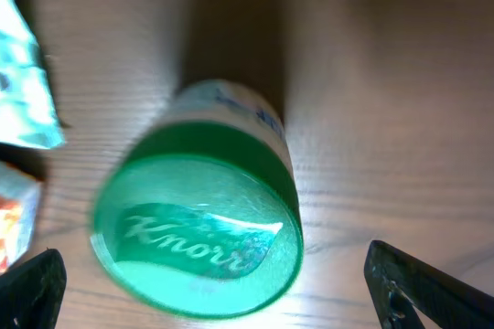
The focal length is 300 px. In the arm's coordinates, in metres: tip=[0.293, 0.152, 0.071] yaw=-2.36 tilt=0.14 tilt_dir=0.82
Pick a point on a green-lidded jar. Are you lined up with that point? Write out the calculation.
Green-lidded jar: pixel (198, 237)
Spot straight below the gripper: (208, 272)
Gap right in the picture ≈ -0.003 m
Gap up in the picture ≈ 0.016 m
Picture right, in the arm's axes = (cos(yaw), sin(yaw)) = (cos(-2.36), sin(-2.36)) = (-0.710, -0.704)
Picture up, in the arm's axes = (-sin(yaw), cos(yaw)) = (0.704, -0.710)
Move = gap right × picture right + gap up × picture up = -0.003 × (-0.710, -0.704) + 0.016 × (0.704, -0.710) = (0.013, -0.009) m
New position = tip + move = (0.293, 0.152) + (0.013, -0.009) = (0.306, 0.143) m
Distance to move = √(0.013² + (-0.009)²) = 0.016 m
Lined up (within 0.02 m)? 0.016 < 0.02, so yes
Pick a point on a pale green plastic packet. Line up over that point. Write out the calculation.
Pale green plastic packet: pixel (11, 108)
Spot straight below the gripper: (208, 272)
Gap right in the picture ≈ -0.112 m
Gap up in the picture ≈ 0.034 m
Picture right, in the arm's axes = (cos(yaw), sin(yaw)) = (cos(-2.36), sin(-2.36)) = (-0.710, -0.704)
Picture up, in the arm's axes = (-sin(yaw), cos(yaw)) = (0.704, -0.710)
Move = gap right × picture right + gap up × picture up = -0.112 × (-0.710, -0.704) + 0.034 × (0.704, -0.710) = (0.103, 0.055) m
New position = tip + move = (0.293, 0.152) + (0.103, 0.055) = (0.396, 0.207) m
Distance to move = √(0.103² + 0.055²) = 0.117 m
Lined up already (within 0.02 m)? 0.117 ≥ 0.02, so no
